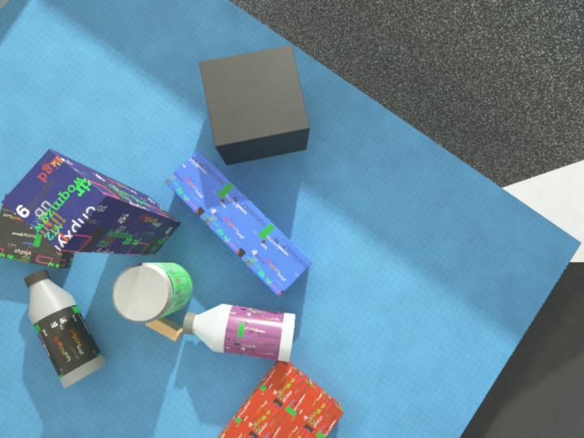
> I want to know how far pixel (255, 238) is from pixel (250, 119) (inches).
~6.3 inches
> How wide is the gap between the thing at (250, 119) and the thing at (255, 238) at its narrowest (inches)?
~0.6 inches
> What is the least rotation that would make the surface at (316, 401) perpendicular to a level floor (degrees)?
~90°
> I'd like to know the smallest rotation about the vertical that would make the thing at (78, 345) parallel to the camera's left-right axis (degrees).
~60°
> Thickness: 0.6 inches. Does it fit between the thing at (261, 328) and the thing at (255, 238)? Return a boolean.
True
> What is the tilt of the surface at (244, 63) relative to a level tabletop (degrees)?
~0°
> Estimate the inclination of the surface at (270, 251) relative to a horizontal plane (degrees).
~0°
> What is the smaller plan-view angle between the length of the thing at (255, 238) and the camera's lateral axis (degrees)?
~45°
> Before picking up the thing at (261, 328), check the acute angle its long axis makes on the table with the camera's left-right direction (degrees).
~8°
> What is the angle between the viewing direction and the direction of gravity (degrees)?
~7°
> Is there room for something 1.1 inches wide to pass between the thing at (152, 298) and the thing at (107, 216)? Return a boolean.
False
